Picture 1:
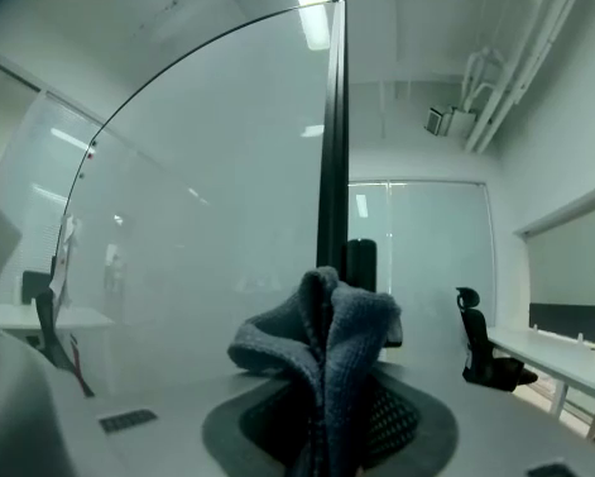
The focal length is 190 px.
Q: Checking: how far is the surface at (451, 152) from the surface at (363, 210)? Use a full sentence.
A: The segment joining the surface at (451, 152) and the surface at (363, 210) has a length of 4.3 ft.
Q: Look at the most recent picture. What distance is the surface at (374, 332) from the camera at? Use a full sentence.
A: By my estimate, the surface at (374, 332) is 0.2 ft from the camera.
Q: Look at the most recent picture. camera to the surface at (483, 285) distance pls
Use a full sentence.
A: The surface at (483, 285) sits 4.4 ft from the camera.
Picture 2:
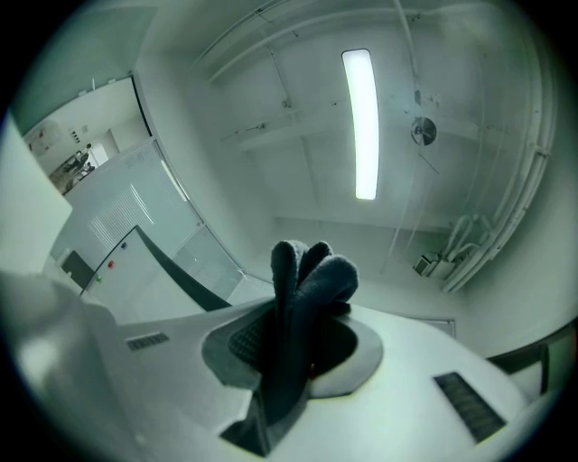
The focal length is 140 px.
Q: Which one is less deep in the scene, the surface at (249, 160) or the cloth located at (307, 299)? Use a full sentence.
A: Of the surface at (249, 160) and the cloth located at (307, 299), the shallower in depth is the cloth located at (307, 299).
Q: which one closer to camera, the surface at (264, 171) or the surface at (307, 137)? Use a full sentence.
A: Checking the surface at (264, 171) against the surface at (307, 137), the one with less depth is the surface at (307, 137).
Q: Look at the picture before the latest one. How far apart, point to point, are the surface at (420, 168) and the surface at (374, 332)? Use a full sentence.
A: The actual distance between the surface at (420, 168) and the surface at (374, 332) is close to 7.9 ft.
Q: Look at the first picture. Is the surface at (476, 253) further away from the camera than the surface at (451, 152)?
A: No
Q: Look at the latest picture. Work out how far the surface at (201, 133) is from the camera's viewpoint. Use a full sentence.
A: The camera is separated from the surface at (201, 133) by 4.6 ft.
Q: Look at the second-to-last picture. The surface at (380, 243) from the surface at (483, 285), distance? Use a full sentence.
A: Going straight from the surface at (380, 243) to the surface at (483, 285) covers 3.9 ft.
